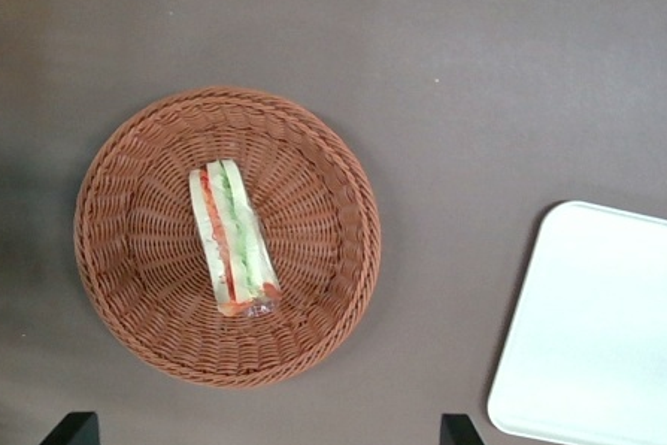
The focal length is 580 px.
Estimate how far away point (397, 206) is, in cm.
59.7
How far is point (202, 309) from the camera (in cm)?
61.1
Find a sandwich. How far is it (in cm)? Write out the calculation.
Position in the image: (232, 239)
Endpoints: (202, 246), (260, 231)
Apparent size = sqrt((260 - 202)**2 + (246 - 231)**2) = 60 px
Real size ~ 5.3 cm
Depth = focal length * real size / apparent size = 580 * 5.3 / 60 = 51.2 cm
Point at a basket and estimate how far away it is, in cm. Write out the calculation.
Position in the image: (133, 245)
Endpoints: (75, 227), (379, 247)
Apparent size = sqrt((379 - 75)**2 + (247 - 227)**2) = 305 px
Real size ~ 29.4 cm
Depth = focal length * real size / apparent size = 580 * 29.4 / 305 = 55.9 cm
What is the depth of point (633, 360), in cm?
62.7
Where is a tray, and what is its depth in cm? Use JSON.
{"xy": [655, 341], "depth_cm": 62.2}
